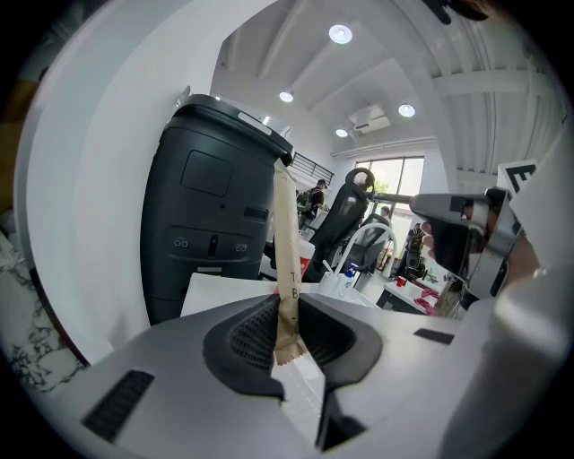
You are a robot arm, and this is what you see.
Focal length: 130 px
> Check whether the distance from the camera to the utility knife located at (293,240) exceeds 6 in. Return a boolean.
I can't find the utility knife in this picture.
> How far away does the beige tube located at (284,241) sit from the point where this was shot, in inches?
4.2 in
